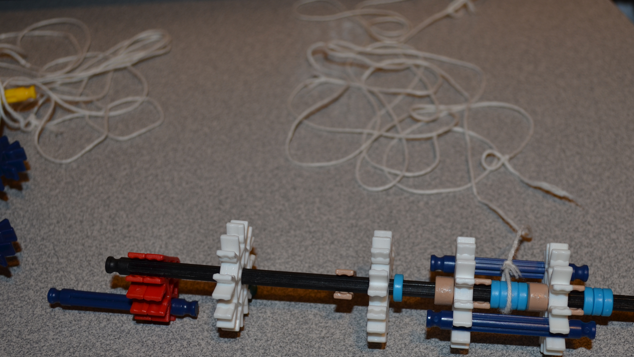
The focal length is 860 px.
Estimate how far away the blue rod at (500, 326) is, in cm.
27.9
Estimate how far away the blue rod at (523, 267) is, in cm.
30.0
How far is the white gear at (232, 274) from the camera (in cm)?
29.6
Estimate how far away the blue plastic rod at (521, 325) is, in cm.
27.9
